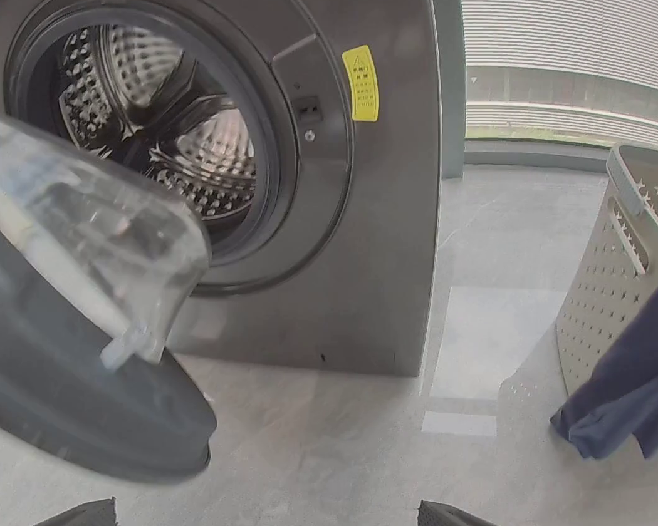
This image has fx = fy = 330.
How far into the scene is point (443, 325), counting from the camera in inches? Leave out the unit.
24.8
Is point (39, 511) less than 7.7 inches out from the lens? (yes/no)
no
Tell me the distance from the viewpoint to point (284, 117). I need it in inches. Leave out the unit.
10.5
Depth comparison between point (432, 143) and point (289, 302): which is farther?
point (289, 302)
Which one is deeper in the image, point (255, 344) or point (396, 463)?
point (255, 344)
